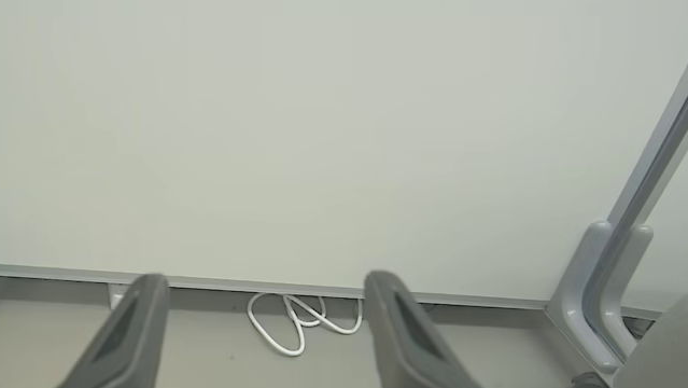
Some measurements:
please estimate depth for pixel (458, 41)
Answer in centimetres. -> Close to 70.2 centimetres.
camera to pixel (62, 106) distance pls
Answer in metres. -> It's 0.637 metres away.
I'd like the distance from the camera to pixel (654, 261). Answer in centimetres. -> That's 95.0 centimetres.
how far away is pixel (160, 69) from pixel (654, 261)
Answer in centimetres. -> Looks like 85.8 centimetres.
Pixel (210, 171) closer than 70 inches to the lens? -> yes
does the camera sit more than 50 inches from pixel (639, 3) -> no
